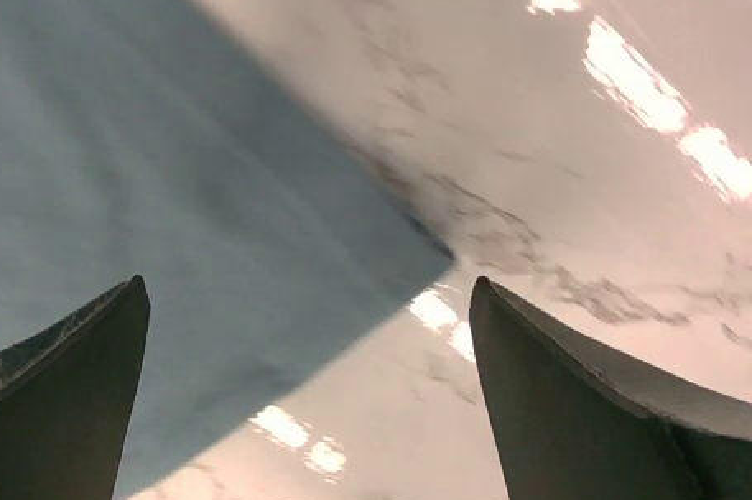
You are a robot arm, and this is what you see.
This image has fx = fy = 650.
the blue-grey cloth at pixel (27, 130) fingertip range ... 9.5 cm
